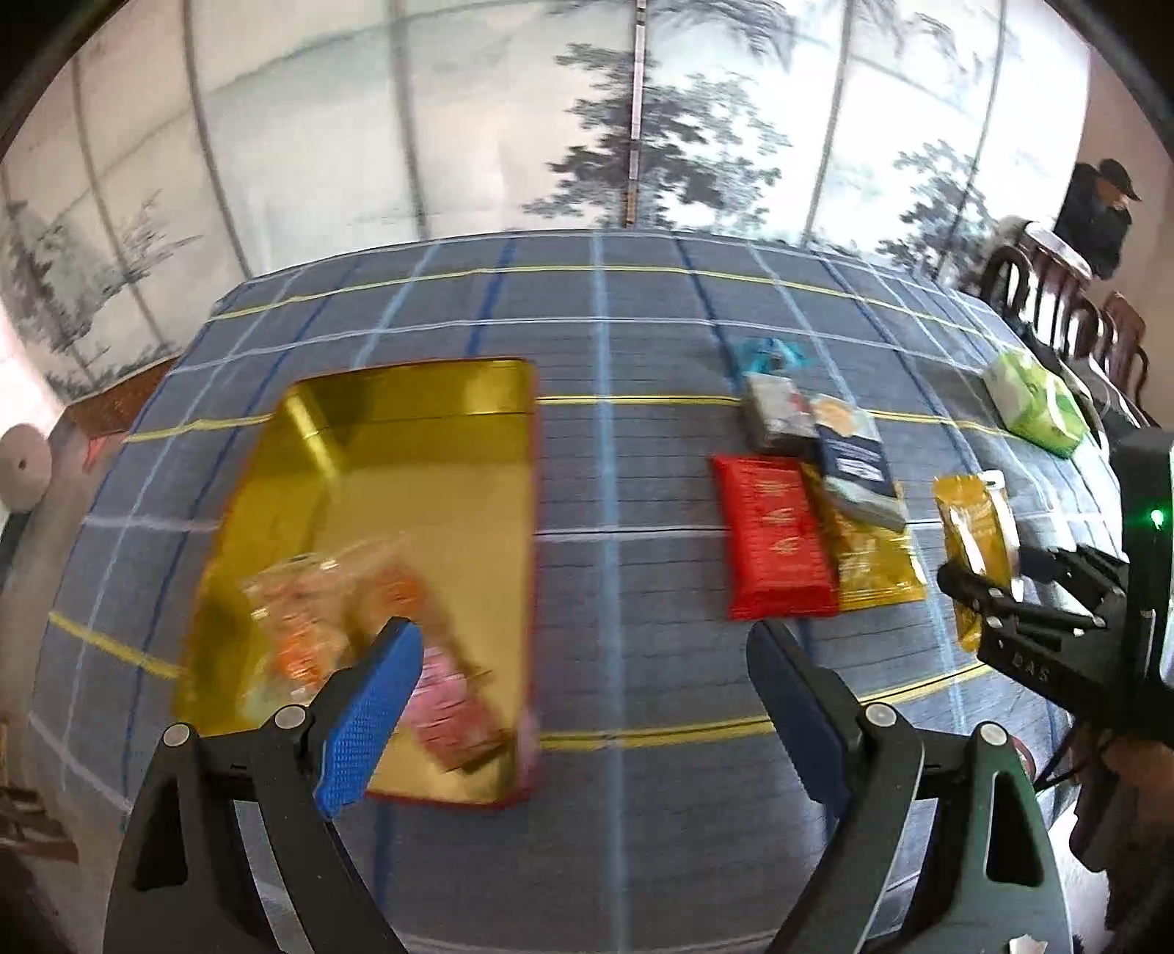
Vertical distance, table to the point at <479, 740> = 2.6 centimetres
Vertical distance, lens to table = 21.0 centimetres
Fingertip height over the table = 8.4 centimetres
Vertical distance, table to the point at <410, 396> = 2.7 centimetres
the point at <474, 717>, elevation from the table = 2.9 centimetres
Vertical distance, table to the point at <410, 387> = 3.4 centimetres
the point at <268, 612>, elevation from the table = 4.0 centimetres
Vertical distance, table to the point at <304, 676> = 3.3 centimetres
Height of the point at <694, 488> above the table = 0.0 centimetres
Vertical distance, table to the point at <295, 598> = 3.5 centimetres
